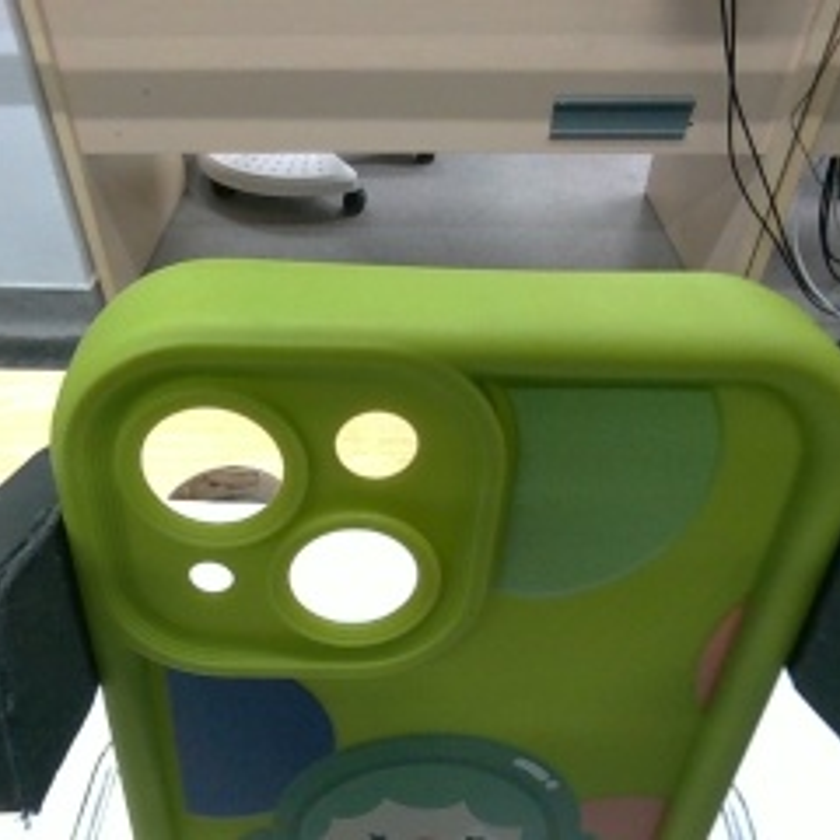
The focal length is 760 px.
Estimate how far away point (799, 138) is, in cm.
118.1
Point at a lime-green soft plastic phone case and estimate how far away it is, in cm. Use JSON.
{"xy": [582, 533], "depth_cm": 6.5}
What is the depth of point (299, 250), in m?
1.698
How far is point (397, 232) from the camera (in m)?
1.743
